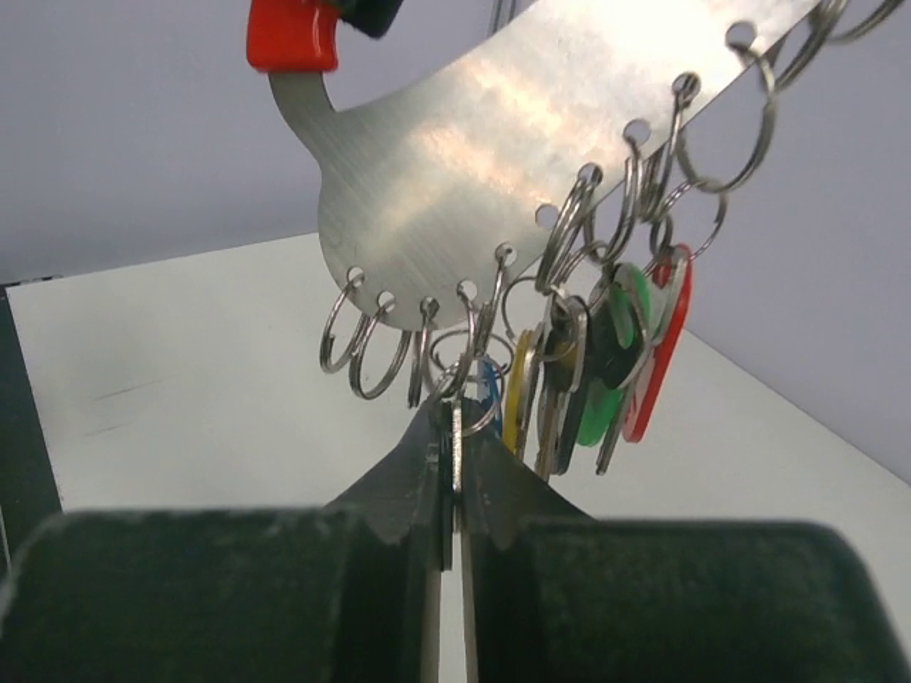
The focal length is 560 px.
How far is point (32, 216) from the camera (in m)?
0.636
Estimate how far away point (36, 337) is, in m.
0.540
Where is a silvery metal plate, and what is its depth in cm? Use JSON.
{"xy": [441, 170], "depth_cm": 10.9}
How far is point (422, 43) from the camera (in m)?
0.800
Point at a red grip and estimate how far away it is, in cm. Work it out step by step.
Pixel: (289, 32)
Endpoints: (248, 36), (335, 36)
Span in the image = 335 − 248 = 87 px
True span ≈ 1.8 cm
Depth = focal length × true span / span in the image = 560 × 1.8 / 87 = 11.6 cm
